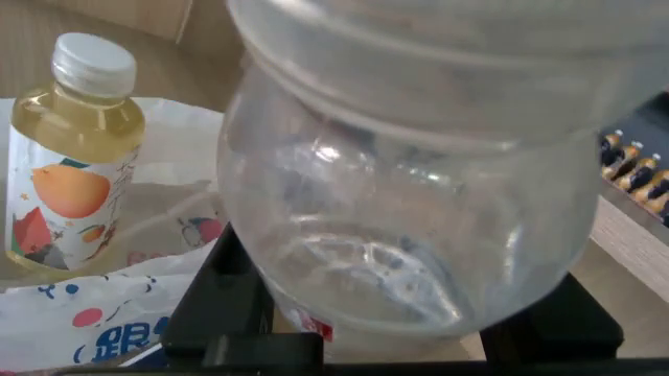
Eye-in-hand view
Which is further into the scene, the spot at (62, 261) or the juice bottle seen at (74, 157)? Answer in a sentence.
=> Checking the spot at (62, 261) against the juice bottle seen at (74, 157), the farther from the camera turns out to be the spot at (62, 261).
Which is further into the scene, the spot at (72, 75) or the spot at (616, 301)? Answer in a sentence.
=> Checking the spot at (72, 75) against the spot at (616, 301), the farther from the camera turns out to be the spot at (616, 301).
Give the depth of the spot at (118, 81) relative to the camera. Answer in a sentence.
=> Judging by eye, the spot at (118, 81) is 19.1 centimeters from the camera.
Report the depth value at the spot at (67, 96). Answer in a sentence.
=> The spot at (67, 96) is at a depth of 18.6 centimeters.
So how far away from us is the spot at (128, 83) in this picture? Answer in a sentence.
=> Judging by eye, the spot at (128, 83) is 19.5 centimeters from the camera.
In this picture, how far from the camera is the spot at (79, 167)? Answer in a sentence.
=> From the viewpoint of this photo, the spot at (79, 167) is 20.2 centimeters away.
